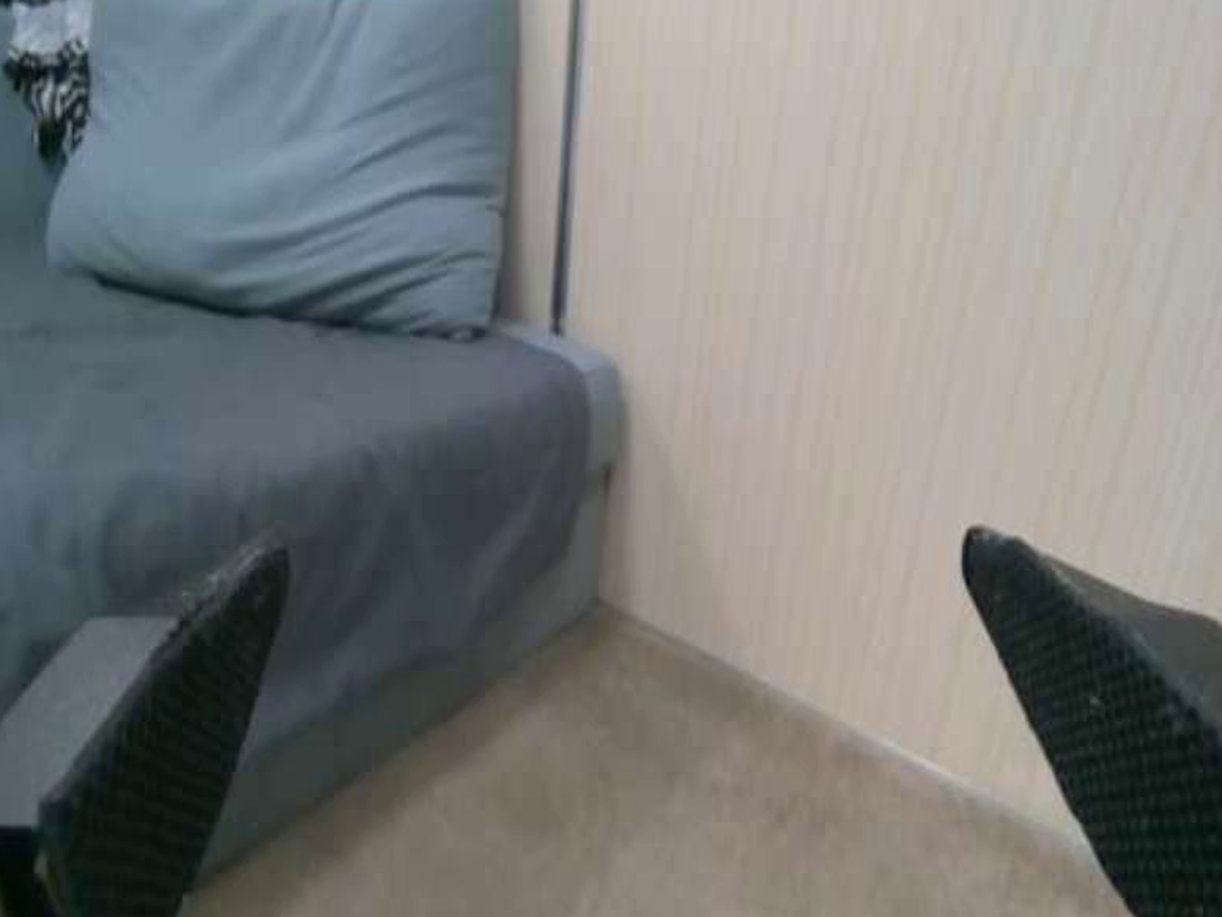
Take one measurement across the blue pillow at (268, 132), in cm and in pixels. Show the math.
True size ≈ 58.5 cm
Opposite edges: (91, 116), (510, 154)
Apparent size = √((510 - 91)² + (154 - 116)²) = 421 px
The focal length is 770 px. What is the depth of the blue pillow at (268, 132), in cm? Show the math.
Distance = focal length · true size / apparent size = 770 · 58.5 / 421 = 107.0 cm
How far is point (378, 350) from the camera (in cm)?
90.8
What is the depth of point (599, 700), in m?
0.946
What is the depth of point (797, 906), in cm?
71.7
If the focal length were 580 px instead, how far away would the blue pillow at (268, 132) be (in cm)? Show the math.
Distance = focal length · true size / apparent size = 580 · 58.5 / 421 = 80.6 cm
